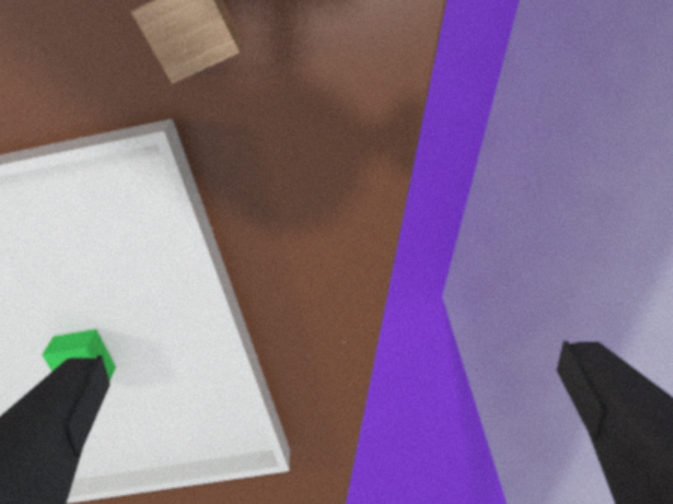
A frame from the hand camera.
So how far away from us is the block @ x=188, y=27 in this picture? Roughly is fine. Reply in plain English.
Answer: Seen from the camera, the block @ x=188, y=27 lies at a depth of 12 inches.
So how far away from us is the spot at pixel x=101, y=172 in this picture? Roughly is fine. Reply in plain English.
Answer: Seen from the camera, the spot at pixel x=101, y=172 lies at a depth of 14 inches.
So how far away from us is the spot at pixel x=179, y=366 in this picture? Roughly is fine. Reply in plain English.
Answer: Seen from the camera, the spot at pixel x=179, y=366 lies at a depth of 17 inches.
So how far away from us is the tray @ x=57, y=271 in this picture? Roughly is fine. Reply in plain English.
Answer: Seen from the camera, the tray @ x=57, y=271 lies at a depth of 16 inches.
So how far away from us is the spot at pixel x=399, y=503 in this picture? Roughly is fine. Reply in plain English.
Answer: Seen from the camera, the spot at pixel x=399, y=503 lies at a depth of 67 inches.
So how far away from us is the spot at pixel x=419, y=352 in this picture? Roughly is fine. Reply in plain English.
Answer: Seen from the camera, the spot at pixel x=419, y=352 lies at a depth of 55 inches.
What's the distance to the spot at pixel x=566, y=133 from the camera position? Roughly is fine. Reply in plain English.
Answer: The z-distance from the camera to the spot at pixel x=566, y=133 is 31 inches.
